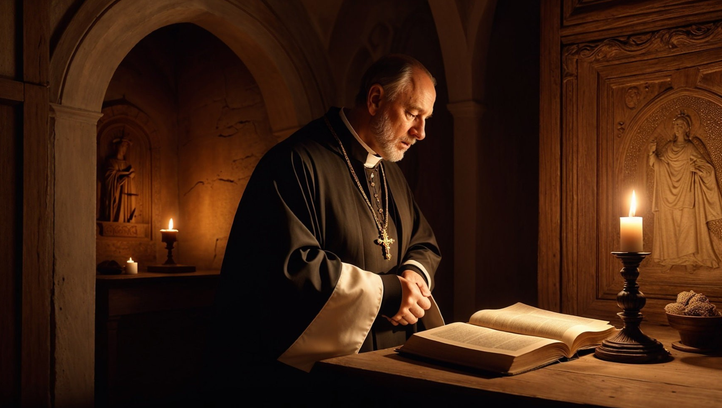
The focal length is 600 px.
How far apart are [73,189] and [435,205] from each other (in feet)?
8.44

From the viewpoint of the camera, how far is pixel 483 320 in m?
1.98

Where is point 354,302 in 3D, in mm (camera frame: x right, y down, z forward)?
(-22, 332, 2041)

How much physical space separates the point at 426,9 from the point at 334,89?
37.5 inches

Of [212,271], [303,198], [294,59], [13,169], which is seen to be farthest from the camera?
[212,271]

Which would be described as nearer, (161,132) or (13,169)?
(13,169)

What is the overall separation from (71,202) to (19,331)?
70cm

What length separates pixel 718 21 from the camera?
243 centimetres

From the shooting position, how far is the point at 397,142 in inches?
106

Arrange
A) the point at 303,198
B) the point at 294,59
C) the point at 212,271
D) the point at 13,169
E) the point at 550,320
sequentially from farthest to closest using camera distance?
the point at 212,271 → the point at 294,59 → the point at 13,169 → the point at 303,198 → the point at 550,320

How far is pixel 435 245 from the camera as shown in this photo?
2.92 m

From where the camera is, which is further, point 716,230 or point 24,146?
point 24,146

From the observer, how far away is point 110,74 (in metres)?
3.48

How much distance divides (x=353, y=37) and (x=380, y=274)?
2.82m

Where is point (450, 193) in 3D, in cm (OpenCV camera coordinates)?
(69, -8, 463)

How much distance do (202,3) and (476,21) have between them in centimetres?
182

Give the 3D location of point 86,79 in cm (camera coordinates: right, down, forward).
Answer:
(-150, -68, 332)

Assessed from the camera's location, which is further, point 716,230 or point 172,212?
point 172,212

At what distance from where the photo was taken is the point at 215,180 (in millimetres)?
5683

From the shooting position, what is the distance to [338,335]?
202 cm

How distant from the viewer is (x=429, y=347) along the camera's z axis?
170cm

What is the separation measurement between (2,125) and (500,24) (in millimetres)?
3242

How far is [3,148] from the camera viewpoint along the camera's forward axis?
9.37ft
